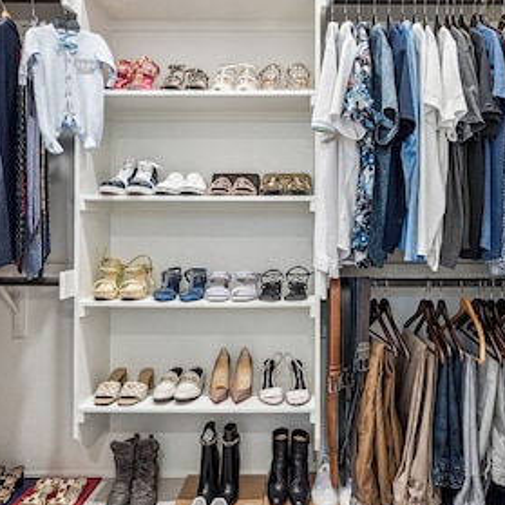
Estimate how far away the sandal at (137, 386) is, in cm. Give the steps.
Edge pixels: (116, 403), (154, 374)
Actual span ≈ 17.6 cm
Span in pixels = sqrt((154 - 116)^2 + (403 - 374)^2) = 48 px
Focal length ≈ 530 px
Depth = focal length * actual span / span in pixels = 530 * 17.6 / 48 = 194.3 cm
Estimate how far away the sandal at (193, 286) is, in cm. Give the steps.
Edge pixels: (197, 267), (190, 302)
Actual span ≈ 13.8 cm
Span in pixels = sqrt((197 - 190)^2 + (302 - 267)^2) = 36 px
Depth = focal length * actual span / span in pixels = 530 * 13.8 / 36 = 203.2 cm
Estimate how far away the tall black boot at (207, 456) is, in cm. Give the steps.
Edge pixels: (210, 420), (208, 501)
Actual span ≈ 30.3 cm
Span in pixels = sqrt((210 - 208)^2 + (501 - 420)^2) = 81 px
Depth = focal length * actual span / span in pixels = 530 * 30.3 / 81 = 198.3 cm
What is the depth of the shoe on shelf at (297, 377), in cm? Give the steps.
Edge pixels: (300, 359), (295, 406)
Actual span ≈ 18.6 cm
Span in pixels = sqrt((300 - 295)^2 + (406 - 359)^2) = 47 px
Depth = focal length * actual span / span in pixels = 530 * 18.6 / 47 = 209.7 cm
